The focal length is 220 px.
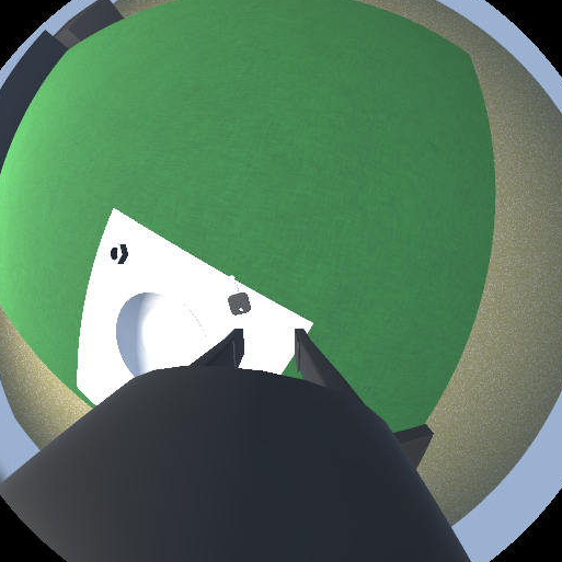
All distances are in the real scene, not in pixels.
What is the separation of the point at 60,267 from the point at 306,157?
1.398ft

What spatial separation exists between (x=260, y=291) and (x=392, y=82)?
1.190ft

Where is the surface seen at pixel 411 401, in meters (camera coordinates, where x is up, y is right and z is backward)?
(-0.169, 0.184, -0.235)

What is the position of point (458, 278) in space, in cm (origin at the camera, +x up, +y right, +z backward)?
(0.3, 23.3, -22.0)

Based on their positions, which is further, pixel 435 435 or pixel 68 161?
pixel 435 435

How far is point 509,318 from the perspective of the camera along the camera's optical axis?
81.8cm

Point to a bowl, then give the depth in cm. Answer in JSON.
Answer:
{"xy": [157, 333], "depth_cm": 23.2}

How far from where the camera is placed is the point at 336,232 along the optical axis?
0.727 ft

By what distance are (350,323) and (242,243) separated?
145 mm

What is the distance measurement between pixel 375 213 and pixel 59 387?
233.0cm

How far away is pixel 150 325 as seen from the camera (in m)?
0.232

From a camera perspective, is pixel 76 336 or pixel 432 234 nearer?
pixel 432 234

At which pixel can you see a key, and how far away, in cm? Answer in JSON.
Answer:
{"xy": [238, 299], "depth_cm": 22.6}

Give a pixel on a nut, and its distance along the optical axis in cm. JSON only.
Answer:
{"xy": [114, 253], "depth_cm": 22.4}

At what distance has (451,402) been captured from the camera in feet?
2.865

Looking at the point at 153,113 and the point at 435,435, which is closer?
the point at 153,113

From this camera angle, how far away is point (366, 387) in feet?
0.771

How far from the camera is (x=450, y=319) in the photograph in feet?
0.736

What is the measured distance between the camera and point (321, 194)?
219mm

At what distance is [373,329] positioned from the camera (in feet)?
0.750
